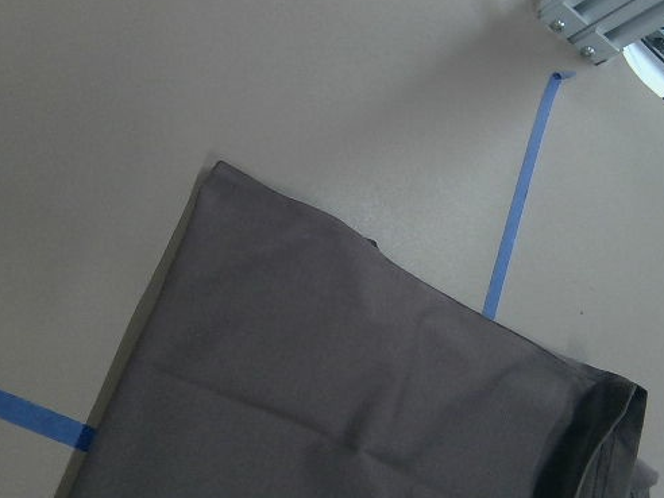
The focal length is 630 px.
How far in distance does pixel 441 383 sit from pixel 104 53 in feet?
0.824

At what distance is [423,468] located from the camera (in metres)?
0.342

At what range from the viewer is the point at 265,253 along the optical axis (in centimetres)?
32.2

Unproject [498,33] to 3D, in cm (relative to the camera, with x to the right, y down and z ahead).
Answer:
(11.6, -15.1, 44.3)

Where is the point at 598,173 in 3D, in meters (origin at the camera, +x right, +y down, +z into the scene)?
(0.195, -0.055, 0.465)

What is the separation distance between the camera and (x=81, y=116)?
0.291 metres

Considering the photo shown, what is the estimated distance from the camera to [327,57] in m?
0.367

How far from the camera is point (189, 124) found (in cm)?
31.7

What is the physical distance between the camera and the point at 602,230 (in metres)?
0.455

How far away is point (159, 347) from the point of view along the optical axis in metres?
0.286

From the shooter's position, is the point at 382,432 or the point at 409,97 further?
the point at 409,97

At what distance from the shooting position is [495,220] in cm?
40.7

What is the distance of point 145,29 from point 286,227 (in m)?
0.123

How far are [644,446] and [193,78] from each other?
1.241 feet

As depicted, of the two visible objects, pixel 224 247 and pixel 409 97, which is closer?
pixel 224 247

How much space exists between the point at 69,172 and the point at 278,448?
0.163 metres

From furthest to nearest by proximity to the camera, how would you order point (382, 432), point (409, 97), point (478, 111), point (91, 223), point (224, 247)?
point (478, 111) → point (409, 97) → point (382, 432) → point (224, 247) → point (91, 223)

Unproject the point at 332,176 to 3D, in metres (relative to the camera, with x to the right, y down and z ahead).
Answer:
(0.000, -0.041, 0.353)

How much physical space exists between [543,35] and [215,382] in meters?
0.347

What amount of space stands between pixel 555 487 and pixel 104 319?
284 mm

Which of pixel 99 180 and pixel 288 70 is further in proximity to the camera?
pixel 288 70

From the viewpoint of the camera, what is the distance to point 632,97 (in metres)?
0.505

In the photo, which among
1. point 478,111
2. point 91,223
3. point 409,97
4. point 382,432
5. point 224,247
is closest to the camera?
point 91,223
